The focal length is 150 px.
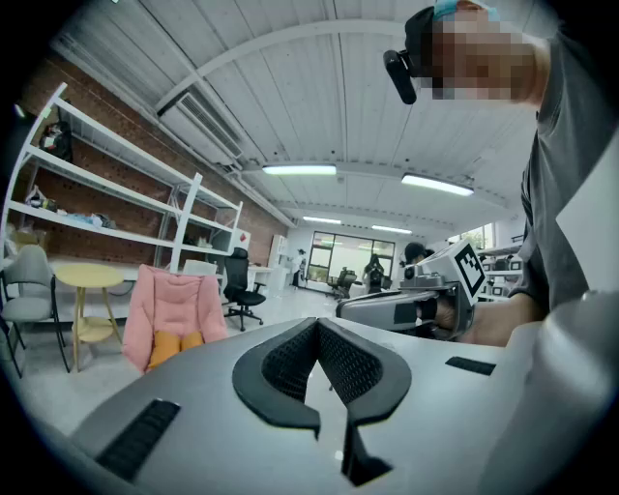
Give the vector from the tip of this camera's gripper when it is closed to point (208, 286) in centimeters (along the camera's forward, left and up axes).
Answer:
(90.6, 84.7, -26.7)

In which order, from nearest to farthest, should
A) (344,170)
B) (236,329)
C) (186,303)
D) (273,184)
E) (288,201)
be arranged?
1. (186,303)
2. (236,329)
3. (344,170)
4. (273,184)
5. (288,201)

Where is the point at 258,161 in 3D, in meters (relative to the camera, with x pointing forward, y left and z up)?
(1.988, 0.825, 1.308)

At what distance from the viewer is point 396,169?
1.994m

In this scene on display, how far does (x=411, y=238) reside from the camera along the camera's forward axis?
498.9cm

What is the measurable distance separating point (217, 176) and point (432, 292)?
11.237ft

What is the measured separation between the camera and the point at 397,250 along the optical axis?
5047mm

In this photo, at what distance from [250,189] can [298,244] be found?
3.107 meters

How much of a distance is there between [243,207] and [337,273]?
386.5 centimetres

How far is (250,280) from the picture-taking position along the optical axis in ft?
10.139

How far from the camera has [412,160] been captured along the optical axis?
176.8cm

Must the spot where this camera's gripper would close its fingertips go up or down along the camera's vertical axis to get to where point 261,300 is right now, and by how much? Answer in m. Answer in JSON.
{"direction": "down", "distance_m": 0.763}

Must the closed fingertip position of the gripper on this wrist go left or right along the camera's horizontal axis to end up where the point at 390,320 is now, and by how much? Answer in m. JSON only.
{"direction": "right", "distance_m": 0.074}

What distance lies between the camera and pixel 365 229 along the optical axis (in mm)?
5403

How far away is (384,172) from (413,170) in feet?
1.738

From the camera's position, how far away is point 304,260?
5558 millimetres

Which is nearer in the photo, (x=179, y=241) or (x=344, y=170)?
(x=179, y=241)

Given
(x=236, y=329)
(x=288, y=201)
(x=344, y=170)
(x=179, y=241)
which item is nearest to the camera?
(x=179, y=241)

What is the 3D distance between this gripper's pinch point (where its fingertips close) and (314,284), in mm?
5568

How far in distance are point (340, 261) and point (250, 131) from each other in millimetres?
4756

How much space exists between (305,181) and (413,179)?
216.3 centimetres

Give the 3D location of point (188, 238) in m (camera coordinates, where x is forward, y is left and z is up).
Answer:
(1.799, 1.855, 0.130)

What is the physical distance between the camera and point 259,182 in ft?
11.069

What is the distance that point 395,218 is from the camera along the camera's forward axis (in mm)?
3773

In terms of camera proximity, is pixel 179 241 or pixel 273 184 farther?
pixel 273 184

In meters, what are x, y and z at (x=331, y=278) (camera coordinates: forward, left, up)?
(5.414, -0.706, -1.207)

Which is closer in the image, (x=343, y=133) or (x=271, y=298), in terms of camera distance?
(x=343, y=133)
